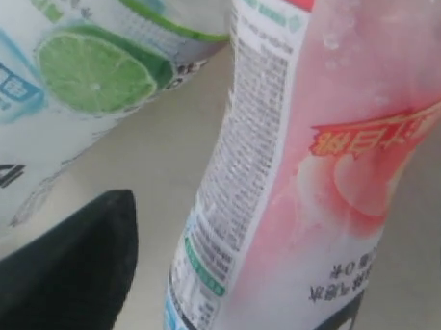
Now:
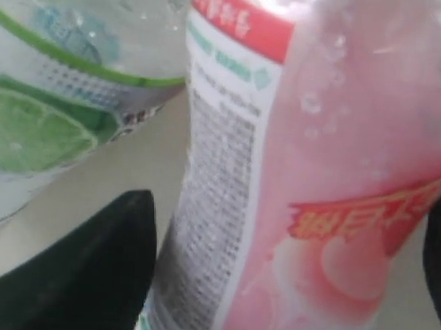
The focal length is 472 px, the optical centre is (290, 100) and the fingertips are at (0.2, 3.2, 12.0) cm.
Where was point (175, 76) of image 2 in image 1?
[220, 33]
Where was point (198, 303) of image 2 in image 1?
[236, 215]
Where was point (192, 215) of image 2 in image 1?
[232, 145]
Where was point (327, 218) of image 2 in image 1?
[340, 138]
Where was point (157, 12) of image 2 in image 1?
out of view
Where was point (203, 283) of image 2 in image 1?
[241, 198]
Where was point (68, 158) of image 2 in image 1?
[132, 102]
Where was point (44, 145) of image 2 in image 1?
[117, 86]
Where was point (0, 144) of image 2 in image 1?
[82, 85]
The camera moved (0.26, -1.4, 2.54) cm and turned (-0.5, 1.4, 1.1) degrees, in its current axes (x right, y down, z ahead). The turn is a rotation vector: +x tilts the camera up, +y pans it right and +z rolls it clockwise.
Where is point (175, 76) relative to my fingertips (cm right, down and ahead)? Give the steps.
In image 1: (220, 33)
Lens distortion: small
Corrected for the turn = (220, 33) rotated by (0.5, -1.4, -1.1) degrees = (207, 30)
Disparity in y = 30 - 76 = -46 px
Pixels from centre = 30 - 100 = -70 px
Depth = (focal length · move down - pixels from centre · move ahead) / disparity = (472 · (-1.4) - (-70) · 2.54) / (-46) = (-660.8 - (-177.8)) / (-46) = -483 / (-46) = 10.5 cm
Right of the camera = (x - centre x) · depth / focal length = (175 - 290) · 10.5 / 472 = -2.6 cm
Down from the camera = (y - centre y) · depth / focal length = (76 - 100) · 10.5 / 472 = -0.5 cm
Offset = (right, down, depth) - fingertips = (-2.6, -0.5, 10.5) - (0.2, 3.2, 12.0) = (-2.8, -3.7, -1.5) cm
Between the fingers? no
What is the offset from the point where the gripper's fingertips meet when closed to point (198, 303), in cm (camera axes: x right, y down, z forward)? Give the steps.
In image 1: (236, 215)
Lens distortion: small
Corrected for the turn = (236, 215) rotated by (0.5, -1.4, -1.1) degrees = (227, 212)
Disparity in y = 212 - 303 = -91 px
Pixels from centre = 212 - 100 = 112 px
Depth = (focal length · move down - pixels from centre · move ahead) / disparity = (472 · (-1.4) - 112 · 2.54) / (-91) = (-660.8 - 284.48) / (-91) = -945.28 / (-91) = 10.4 cm
Right of the camera = (x - centre x) · depth / focal length = (198 - 290) · 10.4 / 472 = -2.0 cm
Down from the camera = (y - centre y) · depth / focal length = (303 - 100) · 10.4 / 472 = 4.5 cm
Offset = (right, down, depth) - fingertips = (-2.0, 4.5, 10.4) - (0.2, 3.2, 12.0) = (-2.2, 1.3, -1.6) cm
Between the fingers? maybe
